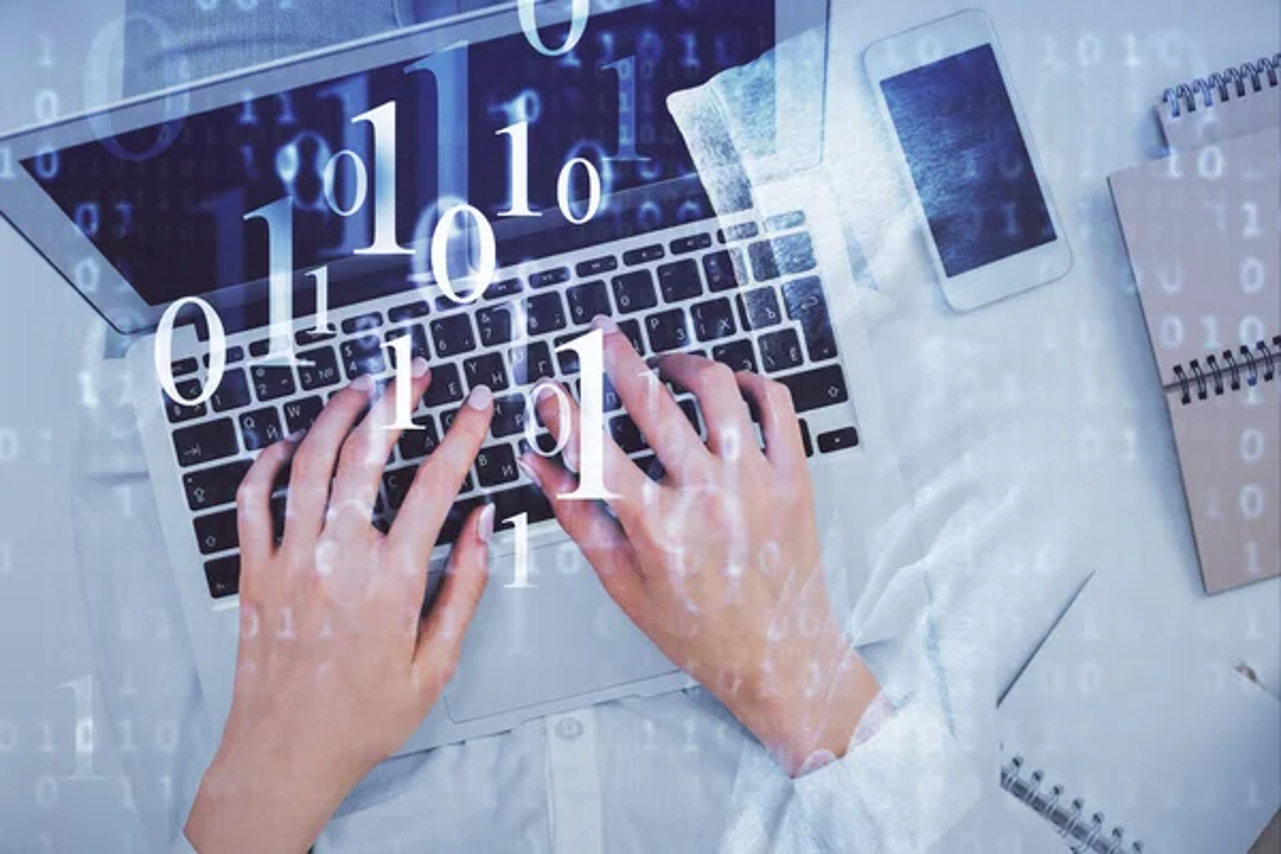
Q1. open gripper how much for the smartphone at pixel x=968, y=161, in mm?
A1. 54mm

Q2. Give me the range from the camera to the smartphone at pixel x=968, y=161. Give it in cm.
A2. 81.2cm

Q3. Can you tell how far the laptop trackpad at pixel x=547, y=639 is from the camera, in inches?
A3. 32.0in

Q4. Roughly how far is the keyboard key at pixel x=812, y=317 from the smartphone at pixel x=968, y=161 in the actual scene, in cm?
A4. 9.7cm

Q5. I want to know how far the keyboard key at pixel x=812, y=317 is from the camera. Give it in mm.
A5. 798mm

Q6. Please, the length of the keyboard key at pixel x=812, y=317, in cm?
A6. 3.4cm

